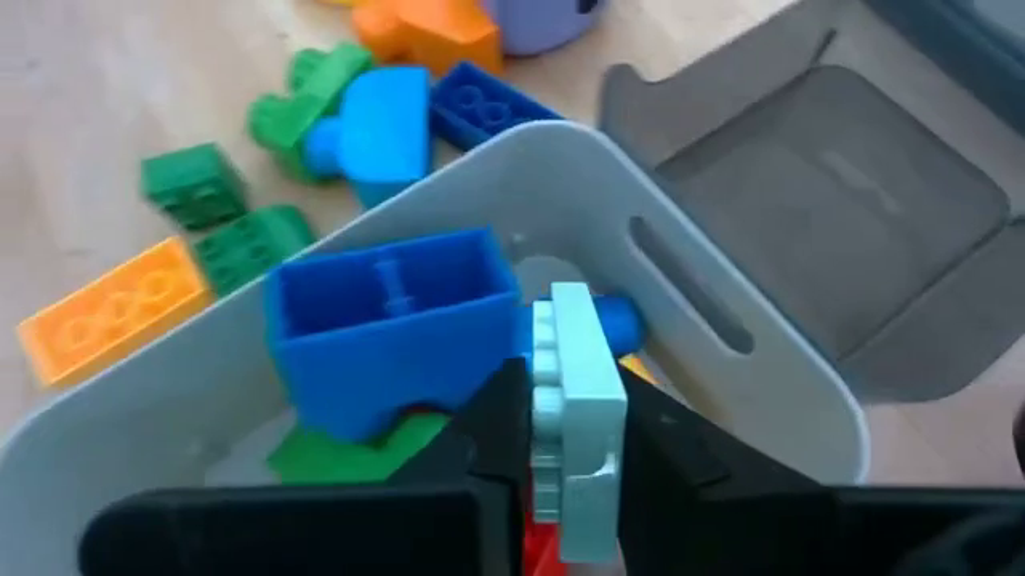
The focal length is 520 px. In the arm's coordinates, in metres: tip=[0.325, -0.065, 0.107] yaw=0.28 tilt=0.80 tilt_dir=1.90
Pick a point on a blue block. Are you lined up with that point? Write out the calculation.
Blue block: at (389, 327)
Going straight down, the gripper lands at: (564, 378)
Offset right in the picture ≈ -0.044 m
Offset up in the picture ≈ 0.018 m
Picture right, in the arm's axes = (cos(yaw), sin(yaw)) = (cos(0.28), sin(0.28)) = (0.961, 0.276)
Picture up, in the arm's axes = (-sin(yaw), cos(yaw)) = (-0.276, 0.961)
Move = offset right × picture right + offset up × picture up = -0.044 × (0.961, 0.276) + 0.018 × (-0.276, 0.961) = (-0.047, 0.005) m
Goal = tip + move = (0.325, -0.065) + (-0.047, 0.005) = (0.278, -0.060) m
Distance to move = √((-0.047)² + 0.005²) = 0.047 m
Lined up (within 0.02 m)? 0.047 ≥ 0.02, so no
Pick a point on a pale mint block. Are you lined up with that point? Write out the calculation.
Pale mint block: at (572, 420)
Going straight down, the gripper lands at: (564, 378)
Offset right in the picture ≈ -0.001 m
Offset up in the picture ≈ -0.014 m
Picture right, in the arm's axes = (cos(yaw), sin(yaw)) = (cos(0.28), sin(0.28)) = (0.961, 0.276)
Picture up, in the arm's axes = (-sin(yaw), cos(yaw)) = (-0.276, 0.961)
Move = offset right × picture right + offset up × picture up = -0.001 × (0.961, 0.276) + (-0.014) × (-0.276, 0.961) = (0.003, -0.014) m
Goal = tip + move = (0.325, -0.065) + (0.003, -0.014) = (0.328, -0.079) m
Distance to move = √(0.003² + (-0.014)²) = 0.014 m
Lined up (within 0.02 m)? 0.014 < 0.02, so yes
